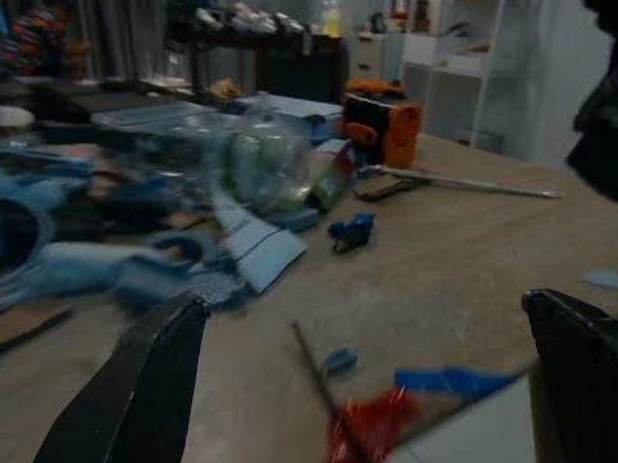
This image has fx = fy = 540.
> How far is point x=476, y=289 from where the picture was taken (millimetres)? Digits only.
363
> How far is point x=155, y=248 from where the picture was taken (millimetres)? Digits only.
405
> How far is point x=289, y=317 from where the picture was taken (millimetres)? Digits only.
328
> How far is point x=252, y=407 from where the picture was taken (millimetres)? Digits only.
252
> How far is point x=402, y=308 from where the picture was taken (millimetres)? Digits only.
340
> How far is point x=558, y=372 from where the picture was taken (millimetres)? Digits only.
94
